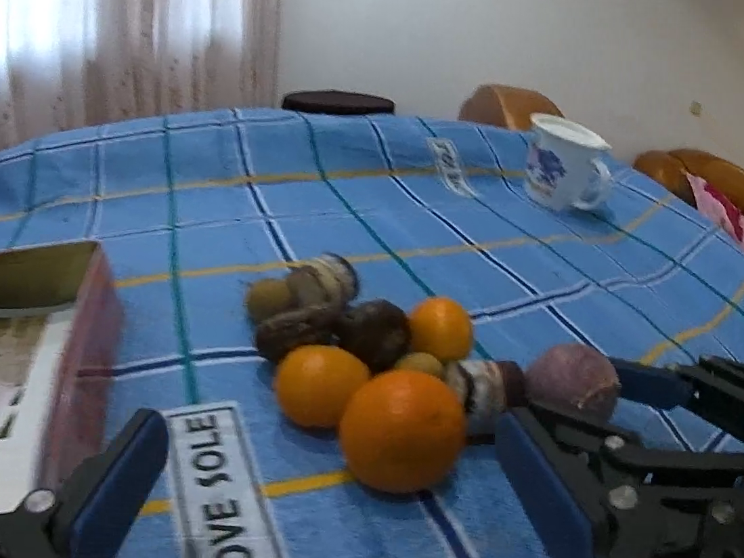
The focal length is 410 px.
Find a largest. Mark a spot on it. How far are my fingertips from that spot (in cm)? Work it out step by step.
Where the fingertips would meet: pixel (330, 404), depth ≈ 13.1 cm
Largest: pixel (401, 429), depth ≈ 13.0 cm
Ahead = object depth - fingertip depth = 13.0 - 13.1 = -0.1 cm
Right of the fingertips ≈ 2.3 cm
Down from the fingertips ≈ 0.9 cm
Total distance = sqrt(ahead^2 + right^2 + down^2) = sqrt((-0.1)^2 + 2.3^2 + 0.9^2) = 2.5 cm
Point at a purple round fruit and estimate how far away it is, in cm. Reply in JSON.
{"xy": [572, 380], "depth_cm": 14.3}
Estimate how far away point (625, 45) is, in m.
1.722
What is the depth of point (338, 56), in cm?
222.5
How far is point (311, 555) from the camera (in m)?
0.124
